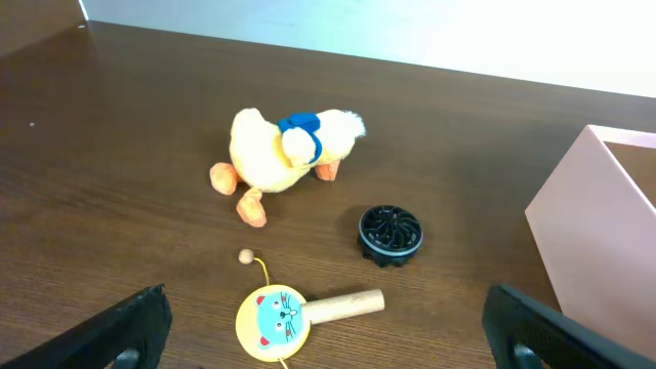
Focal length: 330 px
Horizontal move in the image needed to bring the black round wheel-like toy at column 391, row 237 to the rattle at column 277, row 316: left.
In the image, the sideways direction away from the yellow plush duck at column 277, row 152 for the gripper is right.
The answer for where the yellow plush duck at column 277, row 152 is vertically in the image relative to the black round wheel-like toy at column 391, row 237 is up.
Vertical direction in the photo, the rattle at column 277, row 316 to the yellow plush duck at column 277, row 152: up.
